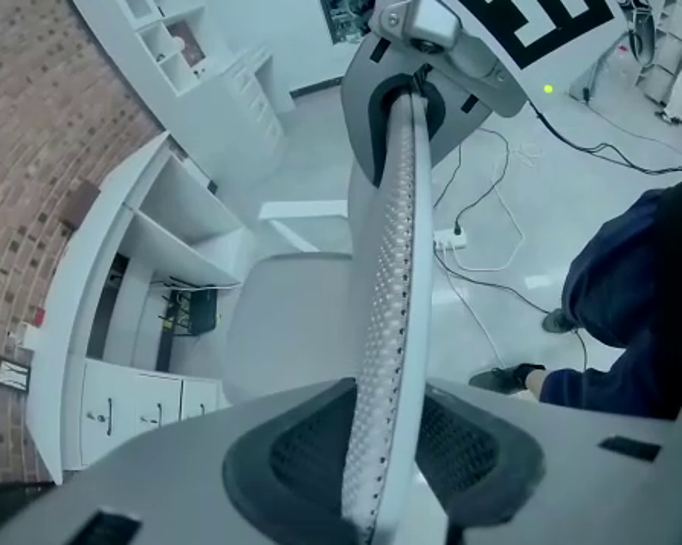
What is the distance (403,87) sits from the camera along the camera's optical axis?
0.416ft

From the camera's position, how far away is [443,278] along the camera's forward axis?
89.4cm

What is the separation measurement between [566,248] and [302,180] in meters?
1.519

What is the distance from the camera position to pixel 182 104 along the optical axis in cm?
109.7

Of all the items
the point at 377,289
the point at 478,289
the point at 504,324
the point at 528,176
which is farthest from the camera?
the point at 528,176

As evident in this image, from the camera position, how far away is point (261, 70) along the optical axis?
1.603 metres

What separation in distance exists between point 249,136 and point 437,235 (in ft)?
4.367

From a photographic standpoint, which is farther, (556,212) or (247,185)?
(247,185)

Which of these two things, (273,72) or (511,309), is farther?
(273,72)

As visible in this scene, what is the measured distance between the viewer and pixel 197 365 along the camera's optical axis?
1104mm

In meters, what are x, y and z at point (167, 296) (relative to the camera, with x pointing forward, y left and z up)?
(1.212, 1.020, -0.145)

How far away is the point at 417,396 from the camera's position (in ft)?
0.250

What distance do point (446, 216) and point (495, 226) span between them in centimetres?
23.9

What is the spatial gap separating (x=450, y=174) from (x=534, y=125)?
86.5 centimetres

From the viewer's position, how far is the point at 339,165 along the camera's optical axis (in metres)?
1.384

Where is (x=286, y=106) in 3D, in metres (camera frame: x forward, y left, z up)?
(1.946, 0.575, 1.604)

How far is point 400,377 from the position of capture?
8.0 cm

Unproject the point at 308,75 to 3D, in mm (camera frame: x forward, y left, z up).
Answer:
(1882, 379, 1952)

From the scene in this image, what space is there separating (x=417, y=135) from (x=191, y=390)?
1.077 metres

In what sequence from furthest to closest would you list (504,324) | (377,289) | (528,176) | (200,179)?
(200,179) → (528,176) → (504,324) → (377,289)

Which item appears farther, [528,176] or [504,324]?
[528,176]

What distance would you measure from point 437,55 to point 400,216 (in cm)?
9.9

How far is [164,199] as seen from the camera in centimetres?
101.5
